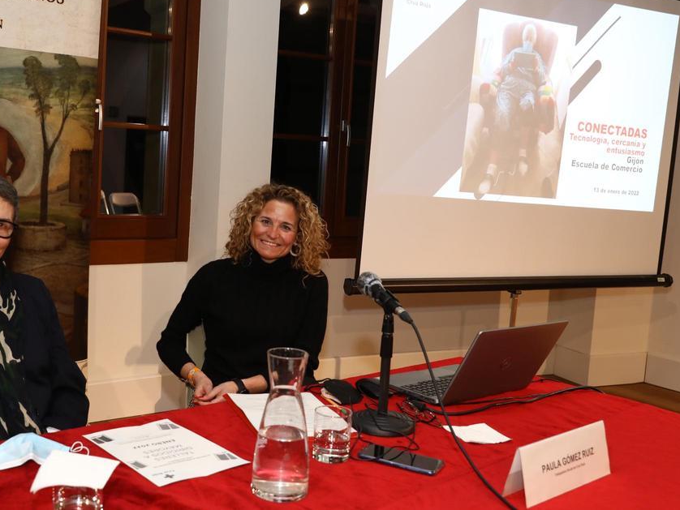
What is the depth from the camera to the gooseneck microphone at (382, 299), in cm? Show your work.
Opposite edges: (357, 278), (413, 321)
Physical span across the line of sight ≈ 15.7 cm
Span in the image = √((413 - 357)² + (321 - 278)²) = 71 px
Focal length ≈ 740 px
Distance = focal length · physical span / span in the image = 740 · 15.7 / 71 = 163.6 cm
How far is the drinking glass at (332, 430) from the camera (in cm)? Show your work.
Opposite edges: (332, 405), (332, 463)
Physical span across the line of sight ≈ 11.5 cm
Span in the image = 463 - 405 = 58 px
Distance = focal length · physical span / span in the image = 740 · 11.5 / 58 = 146.7 cm
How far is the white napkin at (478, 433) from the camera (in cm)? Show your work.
Opposite edges: (458, 437), (511, 438)
Physical span across the line of sight ≈ 11.8 cm
Span in the image = √((511 - 458)² + (438 - 437)²) = 53 px
Distance = focal length · physical span / span in the image = 740 · 11.8 / 53 = 164.8 cm
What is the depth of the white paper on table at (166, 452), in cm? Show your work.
Opposite edges: (83, 436), (248, 462)
Physical span across the line of sight ≈ 33.0 cm
Span in the image = √((248 - 83)² + (462 - 436)²) = 167 px
Distance = focal length · physical span / span in the image = 740 · 33.0 / 167 = 146.2 cm
